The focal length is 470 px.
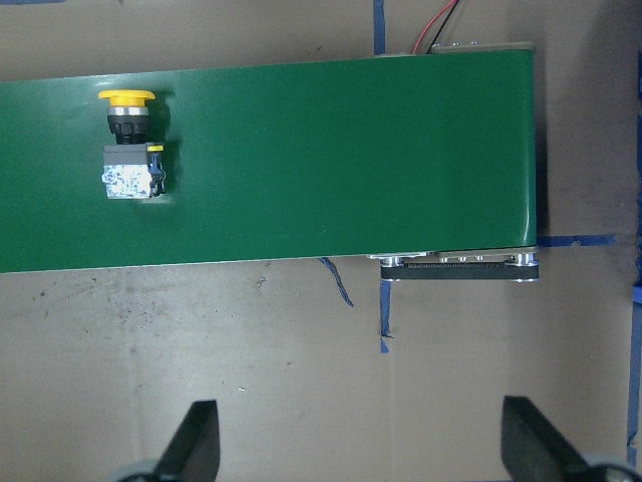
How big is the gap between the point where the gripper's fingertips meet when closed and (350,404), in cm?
31.3

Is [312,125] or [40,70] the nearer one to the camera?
[312,125]

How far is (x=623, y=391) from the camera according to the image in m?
0.448

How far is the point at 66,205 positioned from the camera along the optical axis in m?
0.369

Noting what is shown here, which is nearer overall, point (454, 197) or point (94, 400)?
point (454, 197)

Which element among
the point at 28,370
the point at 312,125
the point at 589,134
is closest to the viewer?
the point at 312,125

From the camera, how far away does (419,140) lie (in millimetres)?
359

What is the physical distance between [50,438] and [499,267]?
0.459 m

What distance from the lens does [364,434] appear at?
1.504ft

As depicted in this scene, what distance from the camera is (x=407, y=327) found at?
1.467ft

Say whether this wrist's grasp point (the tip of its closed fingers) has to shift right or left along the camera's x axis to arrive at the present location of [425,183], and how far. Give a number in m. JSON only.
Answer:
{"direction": "right", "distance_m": 0.068}

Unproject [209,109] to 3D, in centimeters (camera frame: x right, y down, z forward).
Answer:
(-8.8, -10.1, 36.0)

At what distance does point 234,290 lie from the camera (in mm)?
447

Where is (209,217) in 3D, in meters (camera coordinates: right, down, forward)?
(-0.090, -0.019, 0.367)

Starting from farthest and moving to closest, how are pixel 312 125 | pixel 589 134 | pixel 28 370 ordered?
1. pixel 28 370
2. pixel 589 134
3. pixel 312 125

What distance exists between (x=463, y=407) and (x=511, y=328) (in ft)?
0.292

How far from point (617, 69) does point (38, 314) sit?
58.9 cm

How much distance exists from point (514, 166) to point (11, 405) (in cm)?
52.0

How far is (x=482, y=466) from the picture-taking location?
1.505 feet

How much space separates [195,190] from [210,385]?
0.665 ft

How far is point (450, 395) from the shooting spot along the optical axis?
453mm

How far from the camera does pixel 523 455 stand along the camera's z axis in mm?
129

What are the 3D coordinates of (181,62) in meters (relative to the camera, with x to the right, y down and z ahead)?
(-0.130, -0.163, 0.427)

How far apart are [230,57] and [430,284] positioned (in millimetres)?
280

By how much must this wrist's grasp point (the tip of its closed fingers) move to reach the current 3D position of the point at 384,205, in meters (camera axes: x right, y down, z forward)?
(0.036, -0.085, 0.203)

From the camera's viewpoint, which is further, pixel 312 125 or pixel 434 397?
pixel 434 397

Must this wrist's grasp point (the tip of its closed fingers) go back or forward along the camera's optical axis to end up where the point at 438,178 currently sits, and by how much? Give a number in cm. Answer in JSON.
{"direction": "forward", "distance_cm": 20.1}
